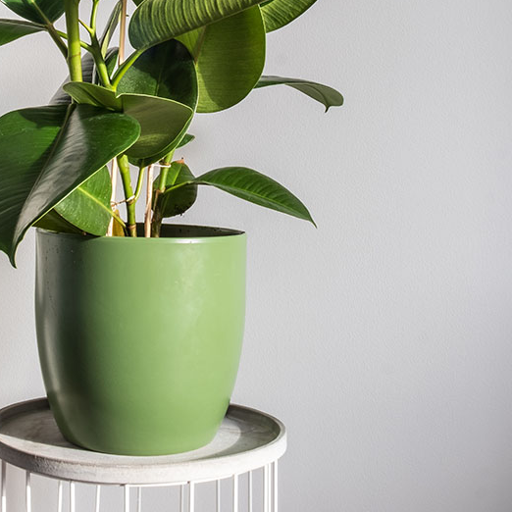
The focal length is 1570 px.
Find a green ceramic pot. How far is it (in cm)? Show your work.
Location: (139, 335)
Endpoints: (121, 453), (165, 225)
Size in the image = sqrt((165 - 121)^2 + (453 - 225)^2) = 232 px
Real size: about 21.7 cm
Distance = focal length * real size / size in the image = 1570 * 21.7 / 232 = 146.8 cm
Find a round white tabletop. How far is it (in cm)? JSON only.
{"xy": [80, 466], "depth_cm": 142.7}
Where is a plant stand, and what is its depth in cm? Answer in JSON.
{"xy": [139, 475], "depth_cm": 142.1}
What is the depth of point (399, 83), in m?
1.88
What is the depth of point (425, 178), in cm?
187.1
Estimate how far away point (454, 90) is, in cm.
188.0
